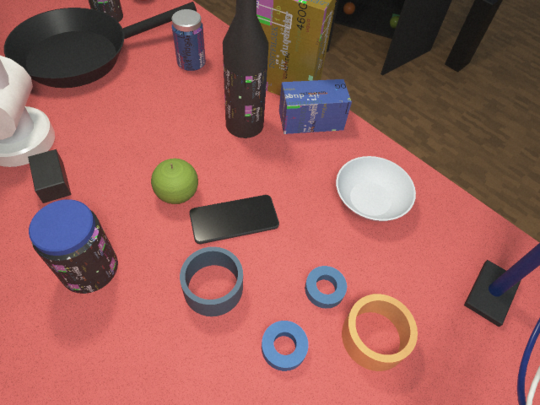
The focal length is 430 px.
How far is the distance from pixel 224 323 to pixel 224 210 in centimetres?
19.3

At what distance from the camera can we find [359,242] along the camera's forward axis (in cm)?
72.5

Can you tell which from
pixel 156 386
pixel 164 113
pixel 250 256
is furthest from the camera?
pixel 164 113

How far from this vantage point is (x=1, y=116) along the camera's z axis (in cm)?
68.1

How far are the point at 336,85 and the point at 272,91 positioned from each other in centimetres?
14.8

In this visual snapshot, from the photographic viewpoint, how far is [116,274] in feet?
2.191

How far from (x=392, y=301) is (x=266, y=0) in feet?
1.794

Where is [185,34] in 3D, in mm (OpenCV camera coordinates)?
(-169, -336, 864)

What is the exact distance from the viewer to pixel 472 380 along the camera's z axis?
0.609m

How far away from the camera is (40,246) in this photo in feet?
1.773

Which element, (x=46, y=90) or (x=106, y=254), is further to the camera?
(x=46, y=90)

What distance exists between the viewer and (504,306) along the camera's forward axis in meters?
0.659

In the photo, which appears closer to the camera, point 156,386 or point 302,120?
point 156,386

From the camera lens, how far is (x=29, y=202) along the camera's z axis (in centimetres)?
73.2

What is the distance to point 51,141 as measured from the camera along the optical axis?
79.7 centimetres

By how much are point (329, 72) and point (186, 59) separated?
138.7 centimetres

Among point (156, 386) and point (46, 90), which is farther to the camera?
point (46, 90)

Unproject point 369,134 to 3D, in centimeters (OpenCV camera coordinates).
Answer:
(20.0, -13.6, 86.7)

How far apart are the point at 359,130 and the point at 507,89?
66.83 inches

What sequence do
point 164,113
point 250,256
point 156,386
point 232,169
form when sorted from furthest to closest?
point 164,113
point 232,169
point 250,256
point 156,386

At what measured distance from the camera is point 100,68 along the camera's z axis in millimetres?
876

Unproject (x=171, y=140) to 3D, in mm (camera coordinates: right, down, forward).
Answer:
(-188, -119, 828)

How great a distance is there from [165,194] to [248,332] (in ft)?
0.832
